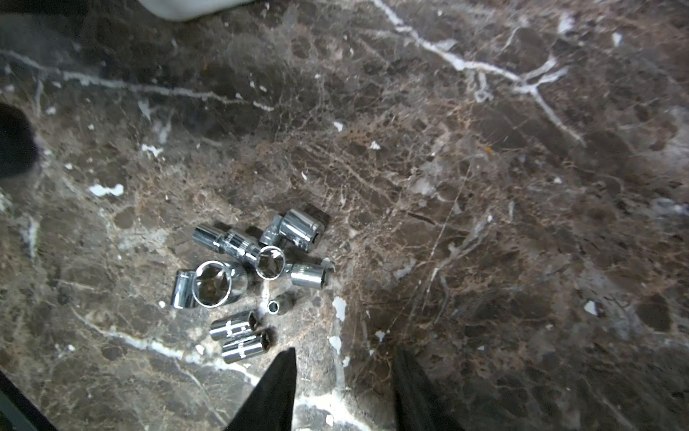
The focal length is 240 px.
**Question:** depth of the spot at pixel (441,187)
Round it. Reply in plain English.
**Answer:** Roughly 0.15 m.

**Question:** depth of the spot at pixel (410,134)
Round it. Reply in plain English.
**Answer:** Roughly 0.16 m.

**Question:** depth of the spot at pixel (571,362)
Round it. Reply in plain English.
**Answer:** Roughly 0.13 m.

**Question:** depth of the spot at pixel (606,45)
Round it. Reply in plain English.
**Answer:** Roughly 0.16 m.

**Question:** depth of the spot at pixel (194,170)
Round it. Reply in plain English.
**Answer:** Roughly 0.17 m.

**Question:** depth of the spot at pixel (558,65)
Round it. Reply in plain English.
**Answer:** Roughly 0.16 m.

